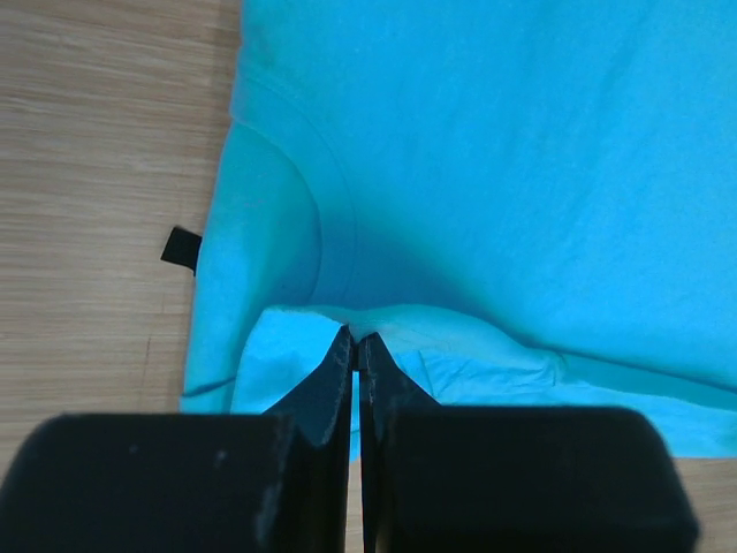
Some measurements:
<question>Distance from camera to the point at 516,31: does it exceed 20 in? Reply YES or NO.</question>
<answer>NO</answer>
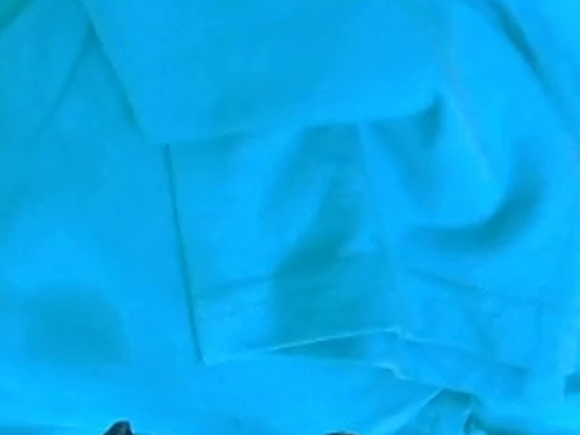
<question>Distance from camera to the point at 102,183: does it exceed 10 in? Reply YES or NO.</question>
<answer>NO</answer>
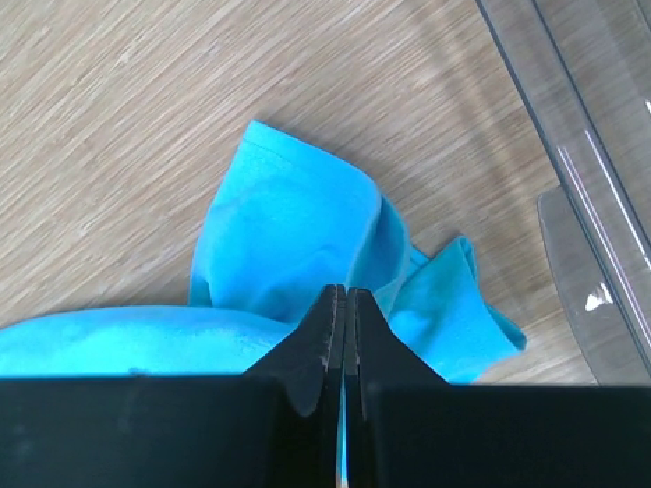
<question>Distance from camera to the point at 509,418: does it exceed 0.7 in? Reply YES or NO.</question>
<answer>YES</answer>
